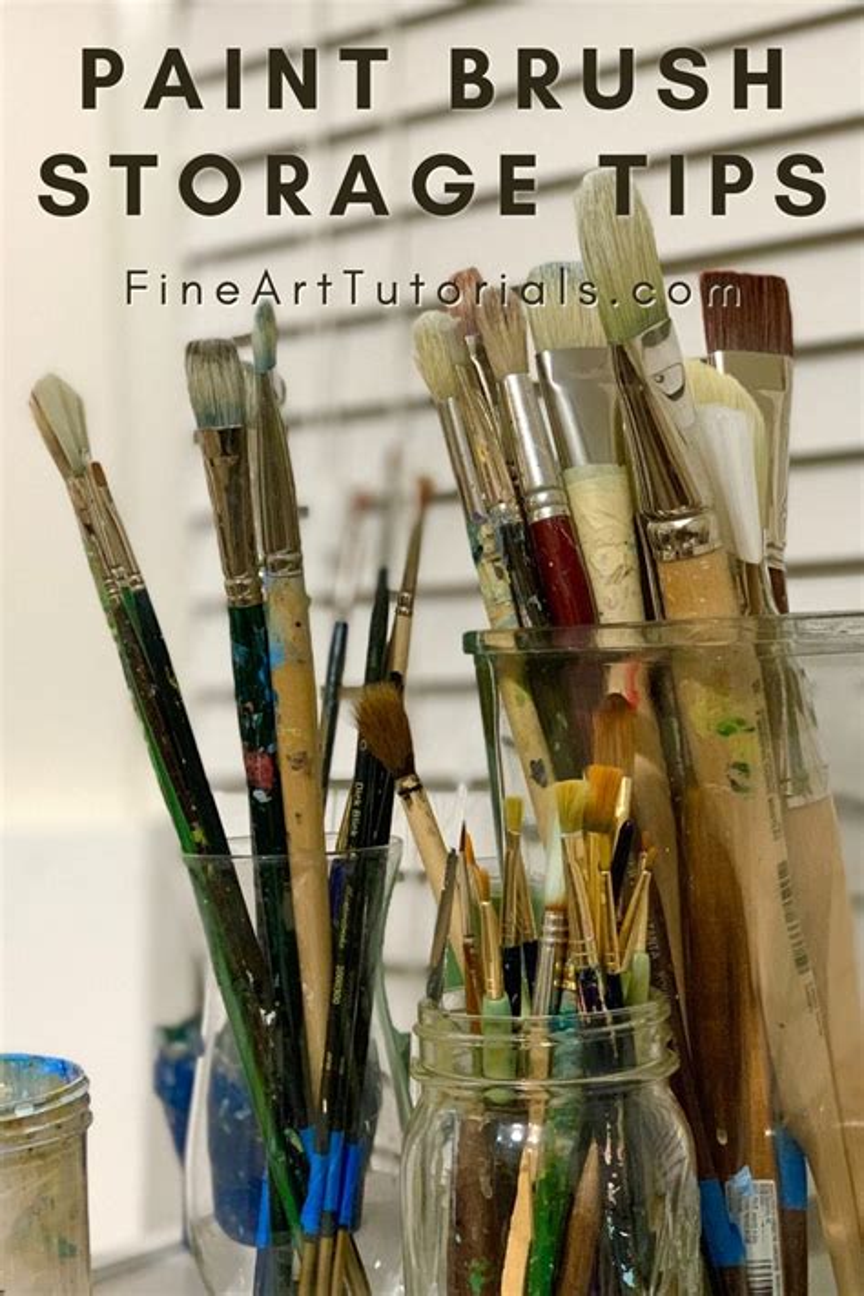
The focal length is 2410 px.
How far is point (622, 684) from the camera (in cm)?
76.1
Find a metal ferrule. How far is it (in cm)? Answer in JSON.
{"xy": [777, 429], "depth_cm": 81.1}
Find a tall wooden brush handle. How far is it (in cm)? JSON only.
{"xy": [303, 802], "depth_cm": 80.0}
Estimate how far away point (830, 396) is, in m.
0.975
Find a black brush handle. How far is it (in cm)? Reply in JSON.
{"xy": [332, 697], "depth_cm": 90.6}
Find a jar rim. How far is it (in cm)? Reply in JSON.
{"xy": [332, 853], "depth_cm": 80.7}
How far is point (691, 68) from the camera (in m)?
1.014
